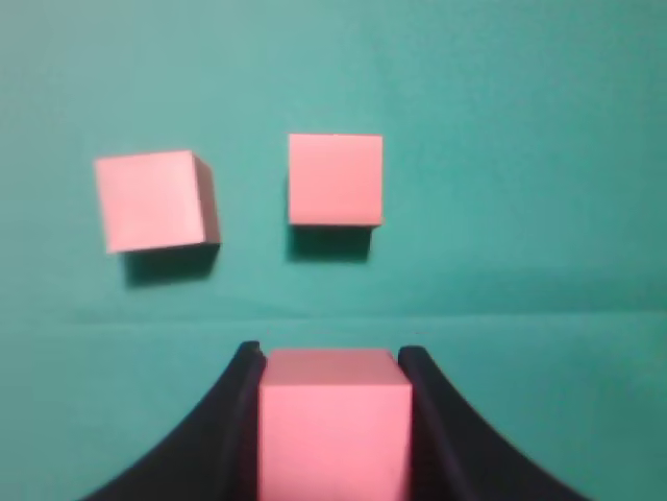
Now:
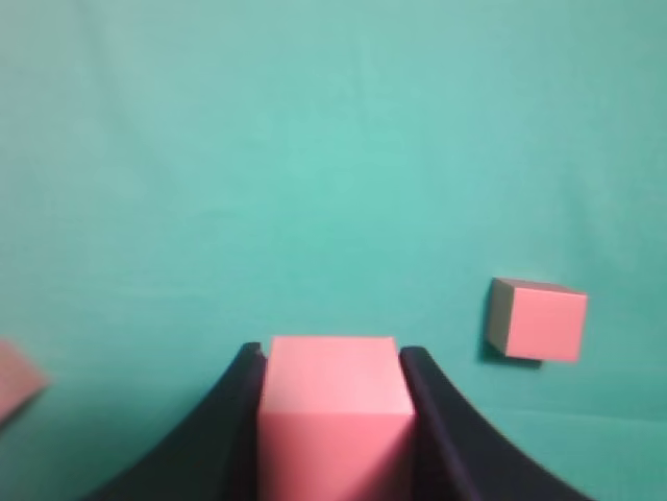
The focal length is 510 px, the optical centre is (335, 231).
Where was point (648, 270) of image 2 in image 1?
[475, 126]
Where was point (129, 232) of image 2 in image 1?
out of view
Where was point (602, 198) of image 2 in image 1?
[407, 46]
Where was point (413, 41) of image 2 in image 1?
out of view
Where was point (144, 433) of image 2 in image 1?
out of view
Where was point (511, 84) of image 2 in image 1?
out of view
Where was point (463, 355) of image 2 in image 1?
[270, 253]
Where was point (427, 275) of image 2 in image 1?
[213, 158]
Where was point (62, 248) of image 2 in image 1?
out of view
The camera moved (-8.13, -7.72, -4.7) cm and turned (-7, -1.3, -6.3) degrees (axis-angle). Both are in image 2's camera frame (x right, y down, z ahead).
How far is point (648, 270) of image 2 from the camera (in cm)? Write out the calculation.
Same point in image 1: (475, 126)
Lens distortion: small
With the camera's turn undone = (475, 126) rotated by (7, 1.3, 6.3) degrees = (507, 76)
Shift in y = 76 - 270 = -194 px
Pixels from centre = 76 - 231 = -155 px
Depth = (focal length * move down - pixels from centre * move ahead) / shift = (510 * (-7.72) - (-155) * (-4.7)) / (-194) = (-3937.2 - 728.5) / (-194) = -4665.7 / (-194) = 24.1 cm
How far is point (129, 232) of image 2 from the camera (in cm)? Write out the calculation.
Same point in image 1: out of view, so can't triangulate
Estimated depth ~ 23.5 cm
